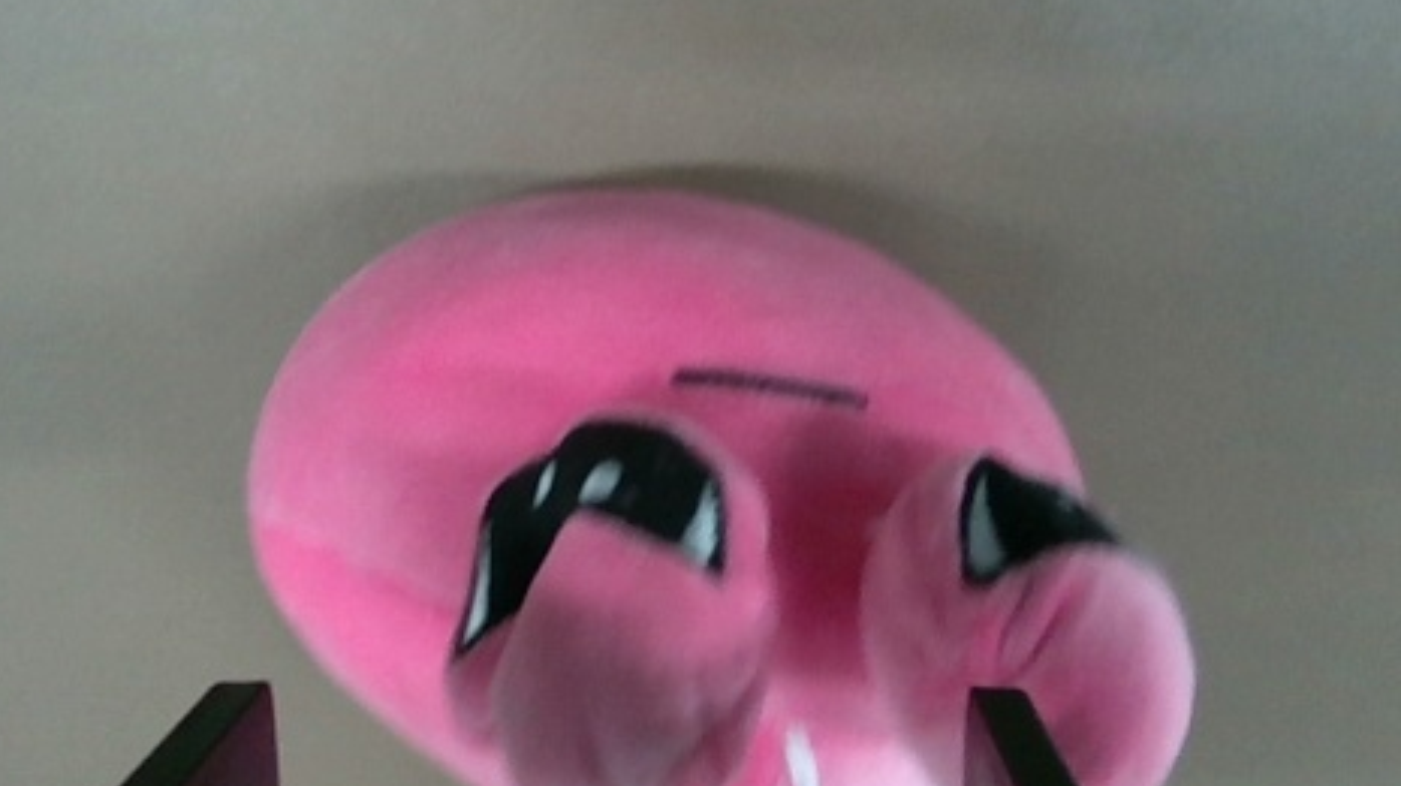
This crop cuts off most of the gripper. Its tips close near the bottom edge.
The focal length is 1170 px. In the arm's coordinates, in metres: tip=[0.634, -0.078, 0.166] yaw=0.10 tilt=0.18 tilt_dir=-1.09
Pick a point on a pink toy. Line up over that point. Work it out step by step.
Pink toy: pixel (655, 498)
Where the gripper would land: (619, 691)
Offset right in the image ≈ 0.007 m
Offset up in the image ≈ 0.022 m
Image right, in the arm's axes = (cos(yaw), sin(yaw)) = (cos(0.10), sin(0.10)) = (0.995, 0.100)
Image up, in the arm's axes = (-sin(yaw), cos(yaw)) = (-0.100, 0.995)
Move = offset right × image right + offset up × image up = 0.007 × (0.995, 0.100) + 0.022 × (-0.100, 0.995) = (0.005, 0.023) m
Target = tip + move = (0.634, -0.078) + (0.005, 0.023) = (0.639, -0.055) m
Distance to move = √(0.005² + 0.023²) = 0.024 m
Lined up before moving (within 0.02 m)? 0.024 ≥ 0.02, so no
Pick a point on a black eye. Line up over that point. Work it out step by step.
Black eye: pixel (1016, 519)
Where the gripper would land: (619, 691)
Offset right in the image ≈ 0.065 m
Offset up in the image ≈ 0.021 m
Image right, in the arm's axes = (cos(yaw), sin(yaw)) = (cos(0.10), sin(0.10)) = (0.995, 0.100)
Image up, in the arm's axes = (-sin(yaw), cos(yaw)) = (-0.100, 0.995)
Move = offset right × image right + offset up × image up = 0.065 × (0.995, 0.100) + 0.021 × (-0.100, 0.995) = (0.063, 0.027) m
Target = tip + move = (0.634, -0.078) + (0.063, 0.027) = (0.697, -0.051) m
Distance to move = √(0.063² + 0.027²) = 0.069 m
Lined up before moving (within 0.02 m)? 0.069 ≥ 0.02, so no
